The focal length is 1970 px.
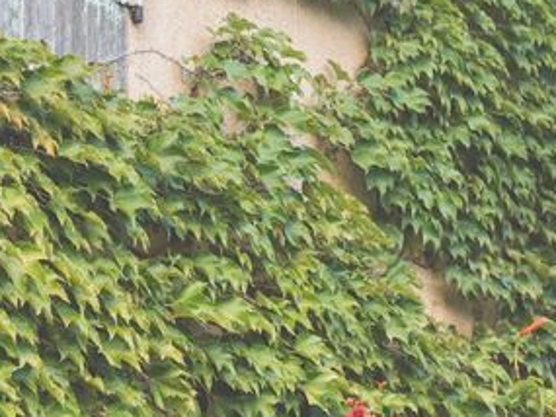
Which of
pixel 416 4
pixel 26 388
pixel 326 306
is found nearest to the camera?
pixel 26 388

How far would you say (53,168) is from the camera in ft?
17.3

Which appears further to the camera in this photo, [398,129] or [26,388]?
[398,129]

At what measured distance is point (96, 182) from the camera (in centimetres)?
533

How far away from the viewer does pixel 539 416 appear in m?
6.80

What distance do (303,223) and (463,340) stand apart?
1065mm

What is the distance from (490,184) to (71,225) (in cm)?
247

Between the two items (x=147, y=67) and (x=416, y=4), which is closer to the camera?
(x=147, y=67)

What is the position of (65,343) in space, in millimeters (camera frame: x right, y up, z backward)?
(-548, -349, -5059)

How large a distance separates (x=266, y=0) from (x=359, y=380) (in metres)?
1.34

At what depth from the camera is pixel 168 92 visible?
20.2 feet

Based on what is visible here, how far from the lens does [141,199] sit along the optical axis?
537 cm

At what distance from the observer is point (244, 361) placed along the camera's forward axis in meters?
5.67

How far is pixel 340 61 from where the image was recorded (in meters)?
6.97

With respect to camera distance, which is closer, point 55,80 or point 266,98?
point 55,80

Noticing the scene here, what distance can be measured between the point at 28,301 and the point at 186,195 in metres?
0.88

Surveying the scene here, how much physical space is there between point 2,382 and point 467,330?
2780 mm

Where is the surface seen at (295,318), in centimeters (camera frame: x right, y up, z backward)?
(5, -33, -584)

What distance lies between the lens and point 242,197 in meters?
5.80

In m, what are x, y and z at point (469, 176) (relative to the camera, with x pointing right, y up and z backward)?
(0.69, 0.12, -7.16)

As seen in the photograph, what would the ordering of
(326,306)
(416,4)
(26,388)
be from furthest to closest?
(416,4)
(326,306)
(26,388)

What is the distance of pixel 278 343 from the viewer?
583 centimetres

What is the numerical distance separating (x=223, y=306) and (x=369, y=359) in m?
0.80
